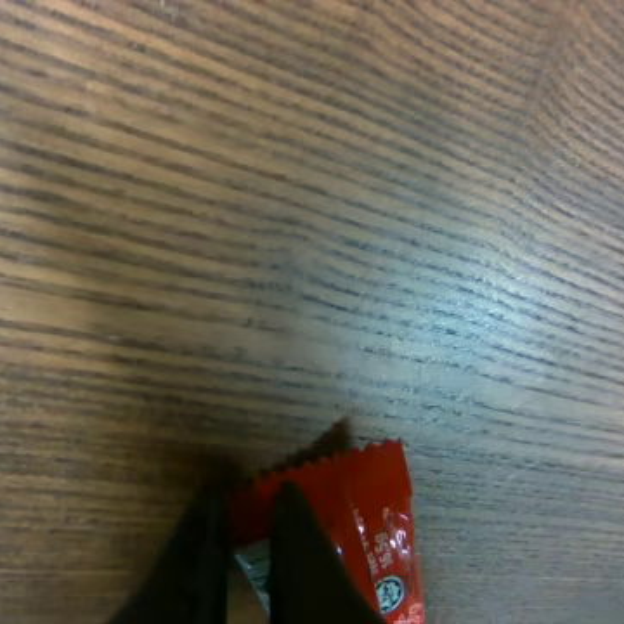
Left or right: which way must the jaws travel to line up with the red packet near (357, 486)?
1: left 2: right
Answer: 2
